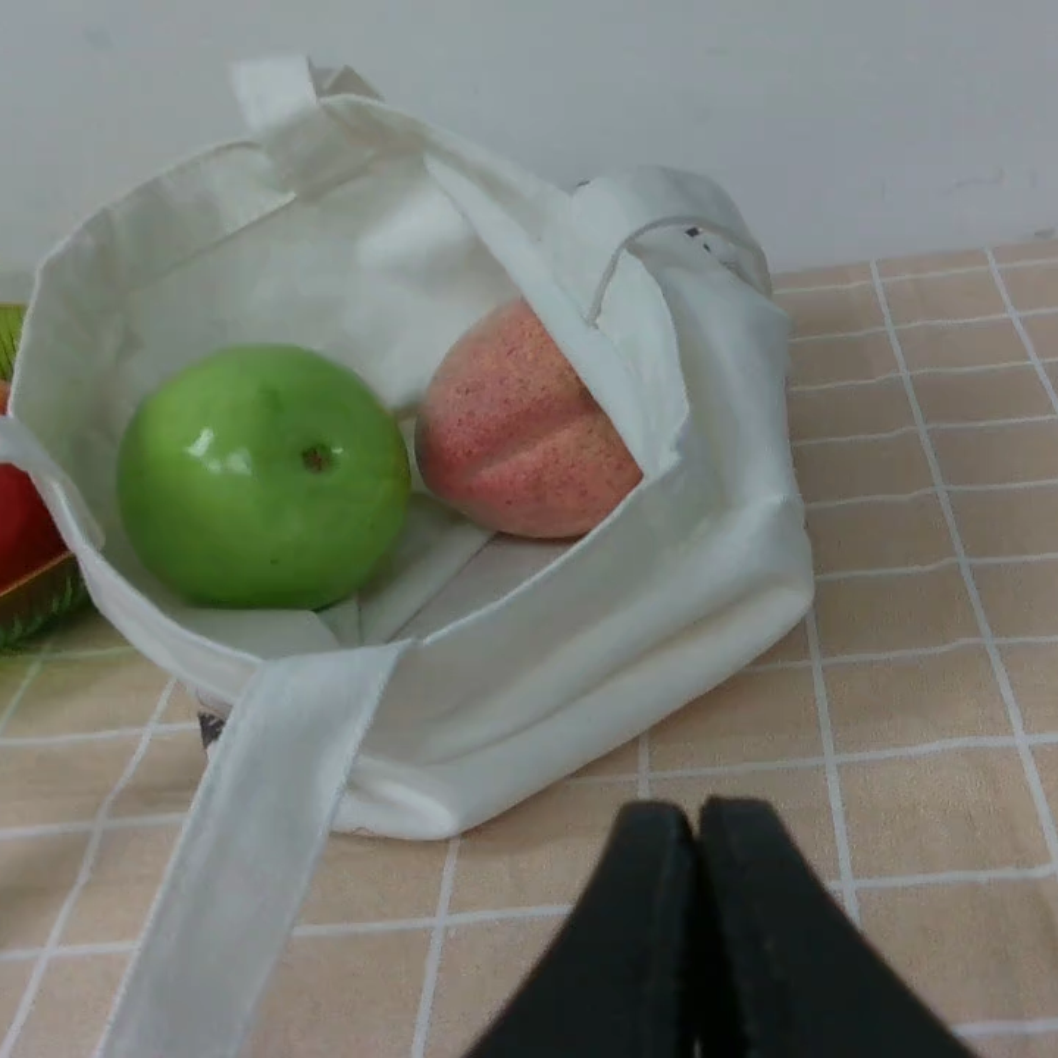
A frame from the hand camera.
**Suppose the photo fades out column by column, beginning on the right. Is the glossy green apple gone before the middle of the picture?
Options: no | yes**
no

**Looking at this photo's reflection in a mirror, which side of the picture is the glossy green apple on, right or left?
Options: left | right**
right

